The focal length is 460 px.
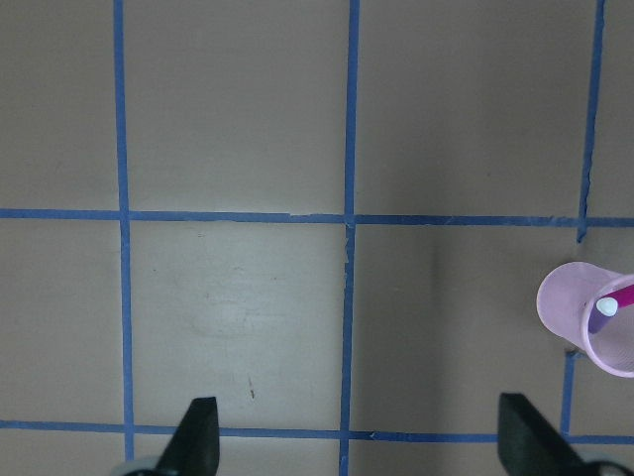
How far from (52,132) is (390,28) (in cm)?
36.9

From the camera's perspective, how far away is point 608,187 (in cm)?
47.4

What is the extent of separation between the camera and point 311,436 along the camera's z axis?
0.512 meters

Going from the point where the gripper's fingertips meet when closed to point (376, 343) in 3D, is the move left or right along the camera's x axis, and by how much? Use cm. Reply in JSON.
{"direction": "right", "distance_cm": 5.0}

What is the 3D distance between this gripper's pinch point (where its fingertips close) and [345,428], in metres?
0.382

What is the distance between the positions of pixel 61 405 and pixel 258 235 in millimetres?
296

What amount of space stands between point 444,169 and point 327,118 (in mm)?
132

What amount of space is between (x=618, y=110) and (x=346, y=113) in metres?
0.277

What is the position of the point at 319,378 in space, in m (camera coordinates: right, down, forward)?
(0.000, 0.152, 0.505)

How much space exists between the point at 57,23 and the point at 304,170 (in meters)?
0.296

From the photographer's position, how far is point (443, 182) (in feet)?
1.568

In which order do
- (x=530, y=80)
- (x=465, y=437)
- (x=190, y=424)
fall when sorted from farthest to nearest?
(x=465, y=437), (x=530, y=80), (x=190, y=424)

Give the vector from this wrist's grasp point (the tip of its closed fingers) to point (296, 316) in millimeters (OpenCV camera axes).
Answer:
(-37, 26, 338)

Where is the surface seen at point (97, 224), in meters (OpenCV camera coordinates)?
(-0.239, -0.016, 0.493)

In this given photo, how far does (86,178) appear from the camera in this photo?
1.603 feet

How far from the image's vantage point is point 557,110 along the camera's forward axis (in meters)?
0.467

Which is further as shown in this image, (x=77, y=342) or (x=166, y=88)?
(x=77, y=342)

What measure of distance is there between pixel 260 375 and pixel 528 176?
0.356 m

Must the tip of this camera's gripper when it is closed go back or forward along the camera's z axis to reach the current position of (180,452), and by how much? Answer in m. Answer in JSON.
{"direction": "back", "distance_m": 0.047}

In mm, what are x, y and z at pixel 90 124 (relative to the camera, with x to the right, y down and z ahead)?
(-241, -121, 482)

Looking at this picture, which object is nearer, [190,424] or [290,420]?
[190,424]

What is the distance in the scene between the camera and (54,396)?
515 mm

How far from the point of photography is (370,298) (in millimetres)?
493

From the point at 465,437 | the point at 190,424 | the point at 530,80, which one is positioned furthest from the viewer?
the point at 465,437

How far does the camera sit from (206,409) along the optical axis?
0.445 ft

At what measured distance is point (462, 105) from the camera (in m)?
0.469

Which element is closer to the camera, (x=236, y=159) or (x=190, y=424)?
(x=190, y=424)
